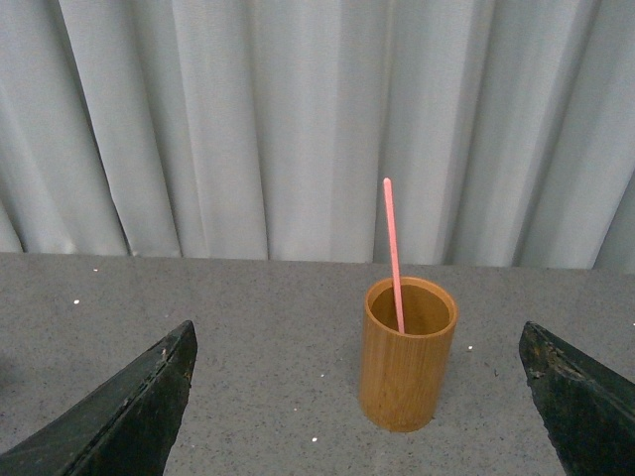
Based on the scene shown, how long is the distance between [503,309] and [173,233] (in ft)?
1.660

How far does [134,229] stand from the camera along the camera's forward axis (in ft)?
2.017

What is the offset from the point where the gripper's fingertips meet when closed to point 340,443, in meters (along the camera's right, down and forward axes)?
(0.014, 0.167, 0.270)

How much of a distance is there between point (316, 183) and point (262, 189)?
86mm

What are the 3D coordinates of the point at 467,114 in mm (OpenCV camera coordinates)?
(202, -173, 530)

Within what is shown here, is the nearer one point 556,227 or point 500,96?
point 500,96

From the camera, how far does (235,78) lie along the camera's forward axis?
49.2 centimetres

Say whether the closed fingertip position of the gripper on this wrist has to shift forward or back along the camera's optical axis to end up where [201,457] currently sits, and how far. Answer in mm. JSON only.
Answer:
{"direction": "forward", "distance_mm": 258}

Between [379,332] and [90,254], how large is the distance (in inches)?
21.14

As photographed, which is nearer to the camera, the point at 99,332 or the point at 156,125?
the point at 99,332

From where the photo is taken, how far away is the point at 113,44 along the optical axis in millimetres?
472

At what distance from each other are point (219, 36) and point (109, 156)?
0.225m

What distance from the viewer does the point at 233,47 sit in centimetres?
47.4

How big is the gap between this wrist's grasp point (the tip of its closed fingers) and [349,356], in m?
0.379

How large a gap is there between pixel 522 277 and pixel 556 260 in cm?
9.5

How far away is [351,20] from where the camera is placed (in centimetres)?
45.4

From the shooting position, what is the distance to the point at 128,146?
0.534 meters

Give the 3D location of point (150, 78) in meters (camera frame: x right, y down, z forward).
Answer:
(-0.223, -0.219, 0.522)

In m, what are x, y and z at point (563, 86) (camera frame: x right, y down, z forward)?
(0.315, -0.201, 0.503)

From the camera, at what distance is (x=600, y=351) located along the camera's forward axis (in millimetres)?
471

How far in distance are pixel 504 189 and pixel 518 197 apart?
0.022 m

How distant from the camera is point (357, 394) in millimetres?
417

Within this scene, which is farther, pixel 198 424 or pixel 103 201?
pixel 103 201

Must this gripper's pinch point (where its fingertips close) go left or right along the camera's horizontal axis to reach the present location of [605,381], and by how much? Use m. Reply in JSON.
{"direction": "right", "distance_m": 0.048}

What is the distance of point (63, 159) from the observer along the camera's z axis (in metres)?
0.559

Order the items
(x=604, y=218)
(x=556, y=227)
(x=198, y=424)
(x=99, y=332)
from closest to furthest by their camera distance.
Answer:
(x=198, y=424), (x=99, y=332), (x=604, y=218), (x=556, y=227)

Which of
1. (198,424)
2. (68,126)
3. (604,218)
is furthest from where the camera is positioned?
(604,218)
